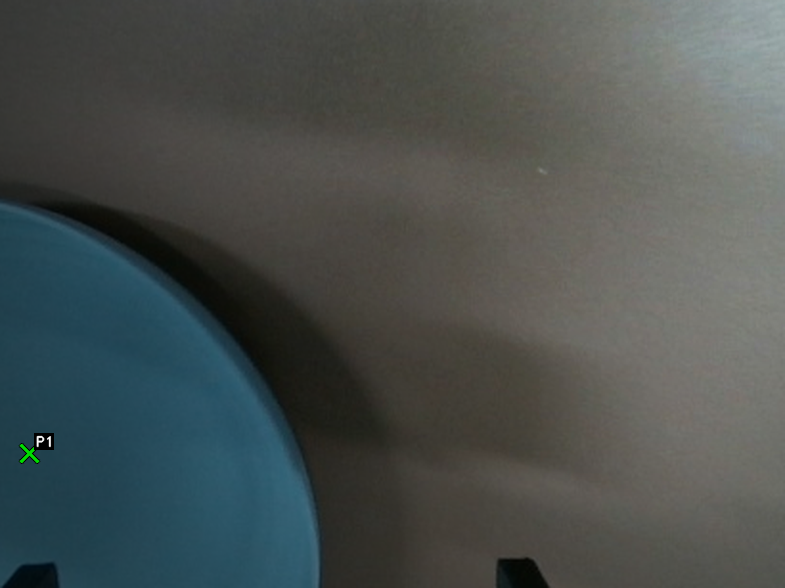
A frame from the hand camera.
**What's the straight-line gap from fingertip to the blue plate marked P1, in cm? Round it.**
about 14 cm

